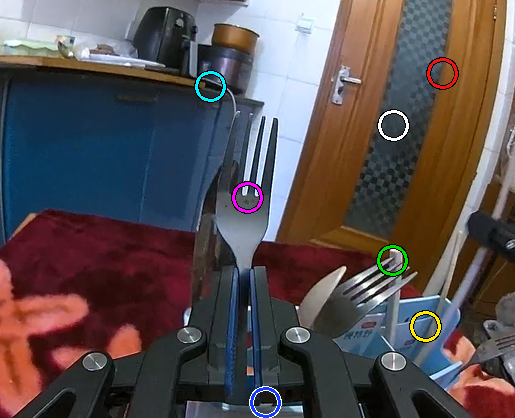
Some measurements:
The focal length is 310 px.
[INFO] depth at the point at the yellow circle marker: 0.203 m
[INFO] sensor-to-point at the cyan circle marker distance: 1.236 m
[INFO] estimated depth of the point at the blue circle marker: 0.068 m
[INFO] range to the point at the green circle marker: 0.167 m
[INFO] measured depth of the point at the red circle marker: 1.134 m
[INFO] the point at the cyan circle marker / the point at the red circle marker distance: 1.079 m
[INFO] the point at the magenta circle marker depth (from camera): 0.124 m
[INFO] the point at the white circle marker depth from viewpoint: 1.267 m
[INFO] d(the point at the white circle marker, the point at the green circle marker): 1.296 m
